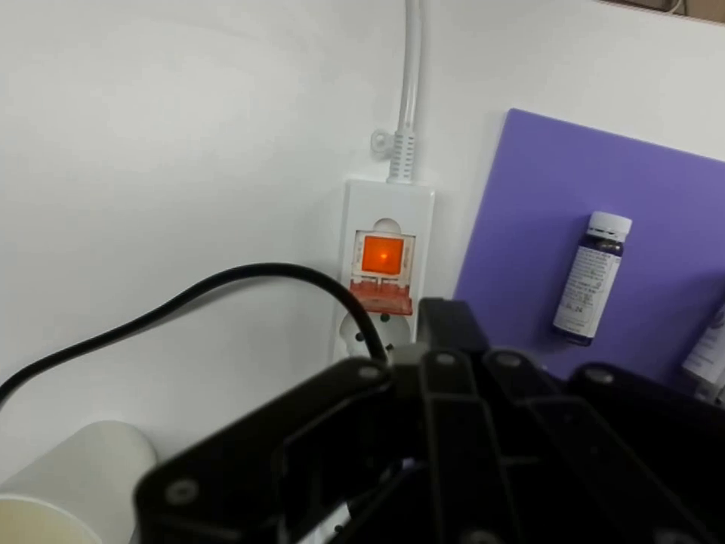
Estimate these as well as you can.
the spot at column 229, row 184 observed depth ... 0.333 metres.
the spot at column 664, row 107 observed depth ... 0.333 metres.
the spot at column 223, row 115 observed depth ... 0.326 metres.
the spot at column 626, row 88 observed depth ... 0.331 metres.
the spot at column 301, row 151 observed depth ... 0.331 metres.
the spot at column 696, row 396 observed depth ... 0.345 metres.
